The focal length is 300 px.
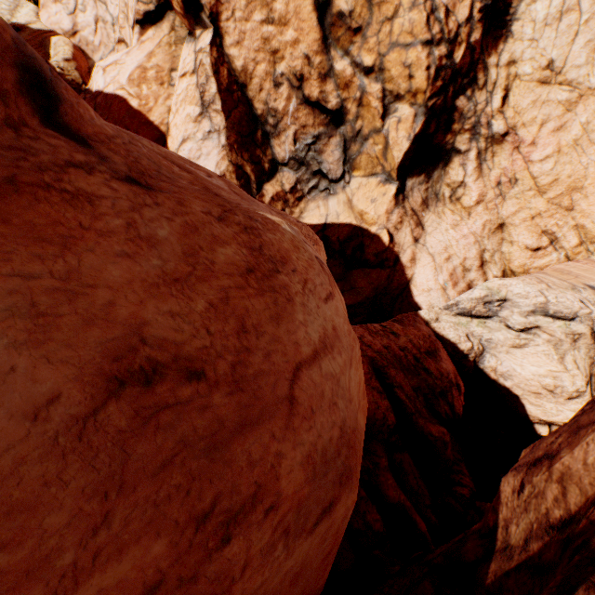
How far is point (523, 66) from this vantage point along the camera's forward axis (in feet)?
45.5

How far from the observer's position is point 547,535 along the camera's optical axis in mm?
3668

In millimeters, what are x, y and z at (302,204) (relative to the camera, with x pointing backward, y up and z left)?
(-18516, 5757, -318)

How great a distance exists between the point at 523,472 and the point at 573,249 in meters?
15.5

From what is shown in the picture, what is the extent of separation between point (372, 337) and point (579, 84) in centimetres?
1563

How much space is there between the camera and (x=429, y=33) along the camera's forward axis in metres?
12.2

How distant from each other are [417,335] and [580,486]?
8.46m

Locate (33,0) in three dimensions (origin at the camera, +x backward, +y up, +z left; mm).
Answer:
(-31125, 31076, 27575)

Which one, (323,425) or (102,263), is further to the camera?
(323,425)

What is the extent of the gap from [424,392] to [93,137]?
37.4ft

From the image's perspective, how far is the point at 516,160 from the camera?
14.9 metres

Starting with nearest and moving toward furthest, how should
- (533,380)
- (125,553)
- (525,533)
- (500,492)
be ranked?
1. (125,553)
2. (525,533)
3. (500,492)
4. (533,380)

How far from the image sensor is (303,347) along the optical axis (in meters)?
2.77

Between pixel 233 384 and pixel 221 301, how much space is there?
2.18 feet

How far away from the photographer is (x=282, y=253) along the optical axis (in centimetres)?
347

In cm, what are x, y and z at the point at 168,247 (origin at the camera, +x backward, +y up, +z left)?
(-233, 39, 101)

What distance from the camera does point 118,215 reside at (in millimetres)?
2148

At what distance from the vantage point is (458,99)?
14.0 metres

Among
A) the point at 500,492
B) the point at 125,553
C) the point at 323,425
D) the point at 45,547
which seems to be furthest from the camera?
the point at 500,492

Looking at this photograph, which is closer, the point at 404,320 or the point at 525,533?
the point at 525,533

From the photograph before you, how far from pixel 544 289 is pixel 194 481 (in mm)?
15589

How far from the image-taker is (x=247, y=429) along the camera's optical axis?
1.94m
